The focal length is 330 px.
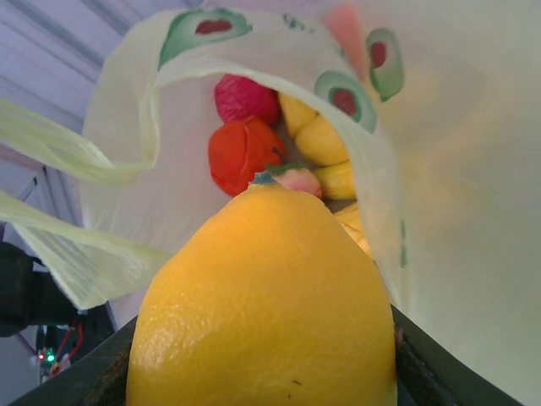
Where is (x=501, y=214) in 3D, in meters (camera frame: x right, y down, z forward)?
(0.167, 0.010, 0.237)

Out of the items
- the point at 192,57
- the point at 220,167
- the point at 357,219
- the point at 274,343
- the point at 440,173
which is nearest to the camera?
the point at 274,343

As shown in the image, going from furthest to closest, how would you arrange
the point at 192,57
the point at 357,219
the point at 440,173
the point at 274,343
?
the point at 440,173 → the point at 357,219 → the point at 192,57 → the point at 274,343

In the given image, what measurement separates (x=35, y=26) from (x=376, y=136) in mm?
558

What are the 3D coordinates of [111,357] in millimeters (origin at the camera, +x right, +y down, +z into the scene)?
(-30, 30, 63)

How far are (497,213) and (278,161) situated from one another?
0.177 m

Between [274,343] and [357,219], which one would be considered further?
[357,219]

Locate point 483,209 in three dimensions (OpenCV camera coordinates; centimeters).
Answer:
(15.8, 0.6, 24.3)

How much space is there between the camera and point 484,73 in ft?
0.896

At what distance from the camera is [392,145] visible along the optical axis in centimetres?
29.4

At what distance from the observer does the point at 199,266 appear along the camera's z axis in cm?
7.3

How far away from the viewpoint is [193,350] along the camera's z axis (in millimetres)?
62

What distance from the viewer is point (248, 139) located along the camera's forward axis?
298mm

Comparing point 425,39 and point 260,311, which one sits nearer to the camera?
point 260,311

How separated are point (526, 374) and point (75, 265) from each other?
0.265 m

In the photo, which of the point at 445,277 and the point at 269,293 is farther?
the point at 445,277

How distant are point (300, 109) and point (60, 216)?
44.4cm

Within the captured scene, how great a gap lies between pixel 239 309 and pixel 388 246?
0.468 feet

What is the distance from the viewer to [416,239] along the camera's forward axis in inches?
10.22

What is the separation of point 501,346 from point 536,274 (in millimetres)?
52

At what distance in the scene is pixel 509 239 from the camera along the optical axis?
0.230 m

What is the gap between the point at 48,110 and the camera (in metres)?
0.567

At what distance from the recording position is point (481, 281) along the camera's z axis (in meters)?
0.230
